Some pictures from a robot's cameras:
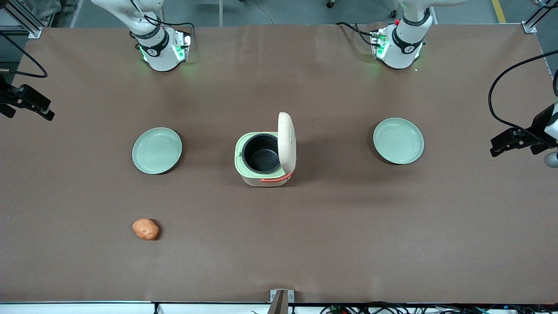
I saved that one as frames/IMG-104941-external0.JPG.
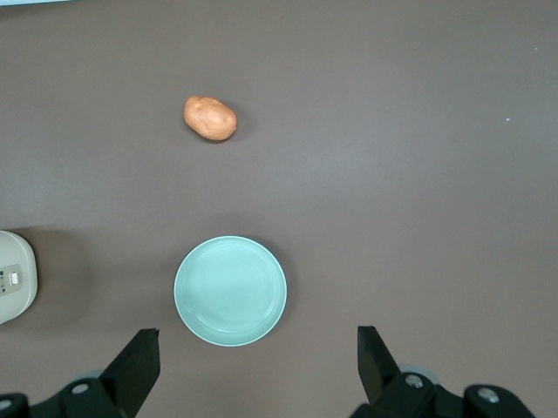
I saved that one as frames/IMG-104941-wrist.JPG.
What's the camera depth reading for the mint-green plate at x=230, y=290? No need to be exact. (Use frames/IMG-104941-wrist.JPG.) About 61 centimetres.
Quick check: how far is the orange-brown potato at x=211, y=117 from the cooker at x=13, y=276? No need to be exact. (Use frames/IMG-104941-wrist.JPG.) Approximately 41 centimetres.
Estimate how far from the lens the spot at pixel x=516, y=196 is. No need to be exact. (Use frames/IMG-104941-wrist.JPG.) Its depth is about 63 centimetres.
